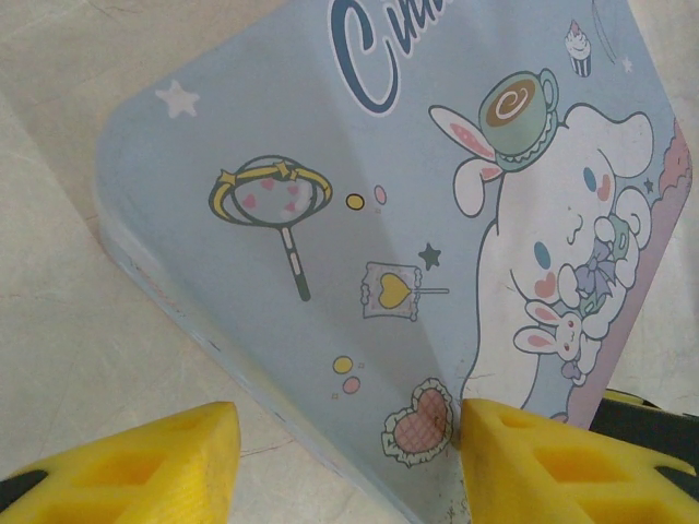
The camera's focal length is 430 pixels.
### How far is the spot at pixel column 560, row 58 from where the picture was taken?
0.122 meters

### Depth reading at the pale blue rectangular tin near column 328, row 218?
0.085 meters

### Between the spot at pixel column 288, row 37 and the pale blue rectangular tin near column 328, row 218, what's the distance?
0.037 meters

